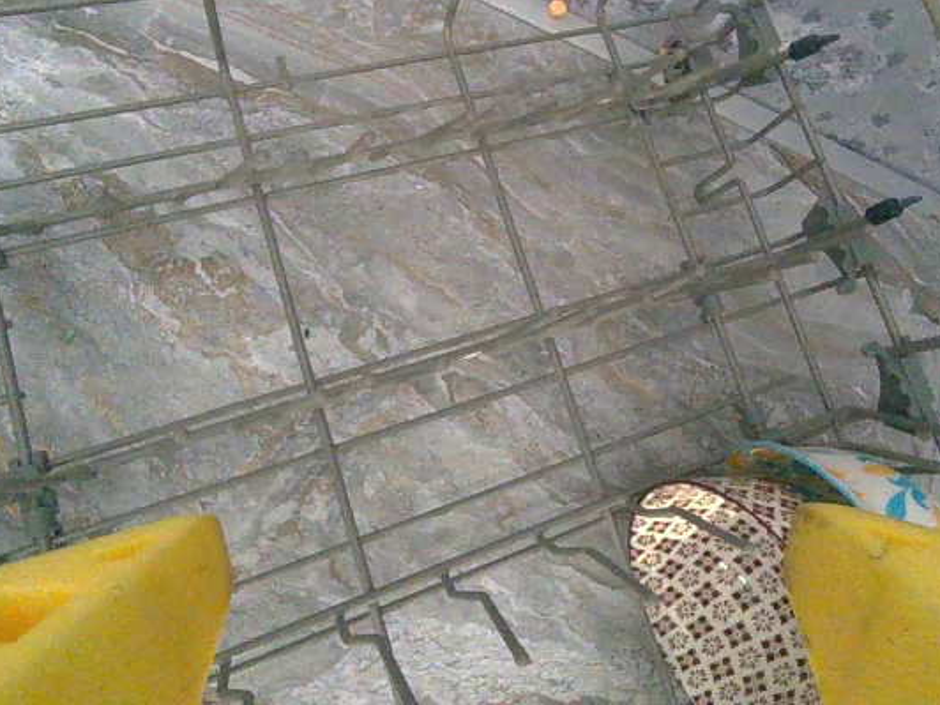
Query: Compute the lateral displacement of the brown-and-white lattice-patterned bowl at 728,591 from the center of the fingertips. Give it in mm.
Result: 104 right
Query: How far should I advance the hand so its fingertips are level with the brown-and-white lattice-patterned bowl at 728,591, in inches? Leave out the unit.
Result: 6.1
